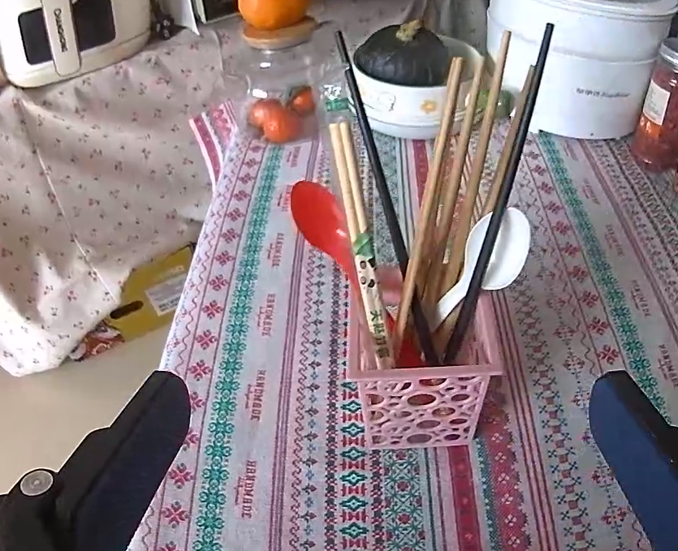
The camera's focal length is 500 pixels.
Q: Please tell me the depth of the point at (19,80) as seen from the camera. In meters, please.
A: Roughly 0.538 m.
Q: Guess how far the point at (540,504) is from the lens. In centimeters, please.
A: Somewhere near 27.4 cm.
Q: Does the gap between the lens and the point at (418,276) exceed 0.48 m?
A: No.
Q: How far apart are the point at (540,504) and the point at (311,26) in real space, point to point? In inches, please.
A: Somewhere around 20.1 in.
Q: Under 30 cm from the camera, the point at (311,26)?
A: No.
